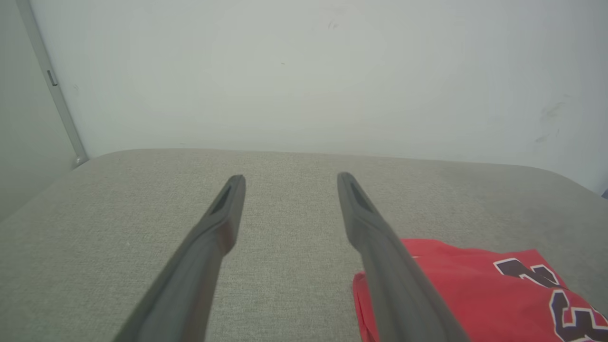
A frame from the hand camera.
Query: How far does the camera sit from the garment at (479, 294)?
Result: 19.0 centimeters.
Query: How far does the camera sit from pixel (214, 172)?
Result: 40.0 centimeters.
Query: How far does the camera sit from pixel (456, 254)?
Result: 25.0 centimeters.
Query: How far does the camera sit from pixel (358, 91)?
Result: 61.0 centimeters.
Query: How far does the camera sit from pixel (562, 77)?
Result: 62.3 centimeters.
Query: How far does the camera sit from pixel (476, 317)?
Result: 18.0 centimeters.
